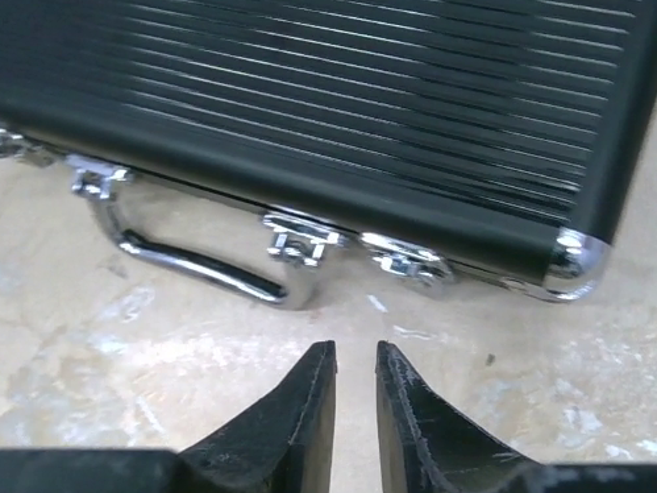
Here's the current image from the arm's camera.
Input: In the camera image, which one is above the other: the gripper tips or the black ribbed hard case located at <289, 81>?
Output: the black ribbed hard case located at <289, 81>
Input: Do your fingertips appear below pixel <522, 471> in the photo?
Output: no
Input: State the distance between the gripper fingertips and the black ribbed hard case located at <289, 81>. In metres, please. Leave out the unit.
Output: 0.099
